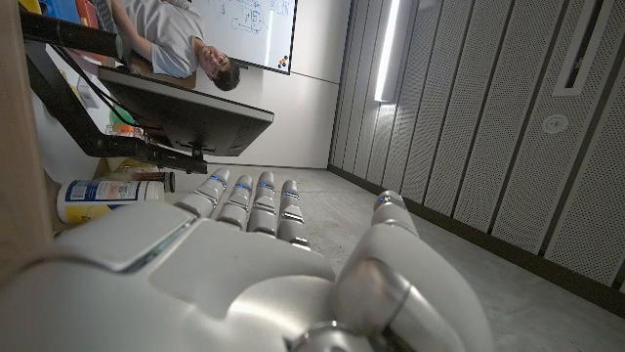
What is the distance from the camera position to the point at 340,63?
226.5 cm

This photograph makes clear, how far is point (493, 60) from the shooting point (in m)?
1.12

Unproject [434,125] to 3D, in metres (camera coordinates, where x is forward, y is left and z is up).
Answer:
(1.403, -0.816, 0.333)

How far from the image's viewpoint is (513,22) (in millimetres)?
1051

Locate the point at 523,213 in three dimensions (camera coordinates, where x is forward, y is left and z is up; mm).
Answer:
(1010, -1006, -140)

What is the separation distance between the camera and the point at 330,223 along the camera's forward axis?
117.3cm

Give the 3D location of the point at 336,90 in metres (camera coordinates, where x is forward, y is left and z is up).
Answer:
(2.325, -0.303, 0.901)

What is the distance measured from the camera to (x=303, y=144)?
7.693 ft

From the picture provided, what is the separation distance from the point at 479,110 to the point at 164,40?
5.895 ft

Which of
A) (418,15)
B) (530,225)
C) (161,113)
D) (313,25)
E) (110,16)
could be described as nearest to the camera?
(161,113)

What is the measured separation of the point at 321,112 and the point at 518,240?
1815mm

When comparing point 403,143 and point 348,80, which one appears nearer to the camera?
point 403,143

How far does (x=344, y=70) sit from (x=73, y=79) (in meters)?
2.12

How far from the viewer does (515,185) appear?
1040 mm

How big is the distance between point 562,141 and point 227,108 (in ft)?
4.32

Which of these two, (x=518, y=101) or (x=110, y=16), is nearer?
(x=110, y=16)

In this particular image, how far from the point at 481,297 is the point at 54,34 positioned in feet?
4.04

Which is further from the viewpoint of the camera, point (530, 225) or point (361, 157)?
point (361, 157)

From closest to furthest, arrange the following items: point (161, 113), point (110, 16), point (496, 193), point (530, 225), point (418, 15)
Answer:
1. point (161, 113)
2. point (110, 16)
3. point (530, 225)
4. point (496, 193)
5. point (418, 15)

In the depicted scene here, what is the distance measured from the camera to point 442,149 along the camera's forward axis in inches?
53.12

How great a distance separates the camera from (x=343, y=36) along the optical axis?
86.87 inches

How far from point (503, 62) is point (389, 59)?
0.70 meters

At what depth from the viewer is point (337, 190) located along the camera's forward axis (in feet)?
6.02
